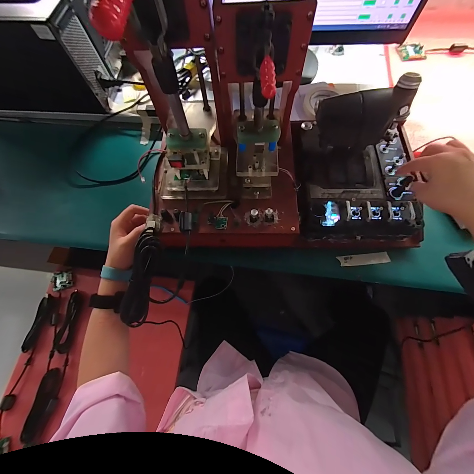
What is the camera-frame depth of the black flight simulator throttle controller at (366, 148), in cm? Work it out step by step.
Opposite edges: (403, 74), (402, 241)
Physical size parallel to the image plane ≈ 28.8 cm
Size in the image = √((403 − 402)² + (241 − 74)²) = 167 px
Focal length ≈ 220 px
Depth = focal length × physical size / size in the image = 220 × 28.8 / 167 = 37.9 cm
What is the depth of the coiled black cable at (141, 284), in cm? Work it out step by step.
Opposite edges: (153, 232), (129, 327)
Physical size parallel to the image plane ≈ 15.3 cm
Size in the image = √((153 − 129)² + (327 − 232)²) = 98 px
Depth = focal length × physical size / size in the image = 220 × 15.3 / 98 = 34.3 cm
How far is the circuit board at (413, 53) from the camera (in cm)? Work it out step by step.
Opposite edges: (397, 53), (424, 51)
Physical size parallel to the image plane ≈ 6.8 cm
Size in the image = √((424 − 397)² + (53 − 51)²) = 27 px
Depth = focal length × physical size / size in the image = 220 × 6.8 / 27 = 55.4 cm
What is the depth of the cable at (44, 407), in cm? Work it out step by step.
Opposite edges: (58, 368), (27, 446)
Physical size parallel to the image plane ≈ 20.5 cm
Size in the image = √((58 − 27)² + (446 − 368)²) = 84 px
Depth = focal length × physical size / size in the image = 220 × 20.5 / 84 = 53.7 cm
